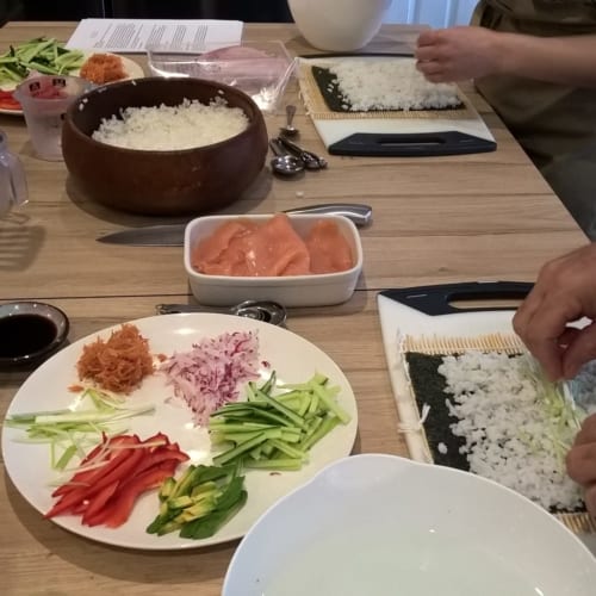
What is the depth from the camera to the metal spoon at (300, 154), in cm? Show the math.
Edges: (277, 139), (327, 167)
True size across the line of sight ≈ 10.8 cm
Apparent size = √((327 - 277)² + (167 - 139)²) = 57 px
Focal length ≈ 790 px
Distance from the camera = focal length · true size / apparent size = 790 · 10.8 / 57 = 149.7 cm
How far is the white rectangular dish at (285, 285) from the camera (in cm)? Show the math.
Edges: (183, 260), (363, 260)
True size across the line of sight ≈ 25.0 cm
Apparent size = 363 - 183 = 180 px
Distance from the camera = focal length · true size / apparent size = 790 · 25.0 / 180 = 109.7 cm
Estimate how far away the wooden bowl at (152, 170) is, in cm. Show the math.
Edges: (61, 145), (268, 145)
True size across the line of sight ≈ 33.1 cm
Apparent size = 268 - 61 = 207 px
Distance from the camera = focal length · true size / apparent size = 790 · 33.1 / 207 = 126.3 cm
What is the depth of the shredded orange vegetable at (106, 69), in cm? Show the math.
Edges: (79, 73), (126, 73)
True size across the line of sight ≈ 10.3 cm
Apparent size = 126 - 79 = 47 px
Distance from the camera = focal length · true size / apparent size = 790 · 10.3 / 47 = 173.1 cm
